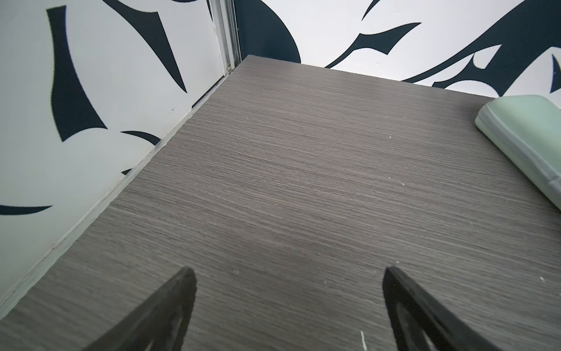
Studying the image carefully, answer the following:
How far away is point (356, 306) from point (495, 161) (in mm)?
255

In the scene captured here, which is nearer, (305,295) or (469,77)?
(305,295)

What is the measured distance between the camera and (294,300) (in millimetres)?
140

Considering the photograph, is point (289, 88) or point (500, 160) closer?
point (500, 160)

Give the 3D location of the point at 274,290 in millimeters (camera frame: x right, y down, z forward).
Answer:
(-6, 82, 144)

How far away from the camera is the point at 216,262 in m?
0.16

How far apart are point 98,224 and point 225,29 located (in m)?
0.39

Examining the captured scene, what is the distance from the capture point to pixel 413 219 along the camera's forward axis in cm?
18.5

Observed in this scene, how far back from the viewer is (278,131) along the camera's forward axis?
0.26 m

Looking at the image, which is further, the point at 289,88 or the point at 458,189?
the point at 289,88

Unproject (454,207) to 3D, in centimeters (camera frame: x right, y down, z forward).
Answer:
(17.1, 3.4, 19.5)

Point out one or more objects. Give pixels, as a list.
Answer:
- mint-green oblong case (528, 143)

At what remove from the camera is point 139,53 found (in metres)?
0.26

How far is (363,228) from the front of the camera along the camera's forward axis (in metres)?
0.18

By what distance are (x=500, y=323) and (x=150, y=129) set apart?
1.370 ft

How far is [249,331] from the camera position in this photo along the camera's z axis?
5.04 inches

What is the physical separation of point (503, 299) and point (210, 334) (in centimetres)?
21.1

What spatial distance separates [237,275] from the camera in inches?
5.90
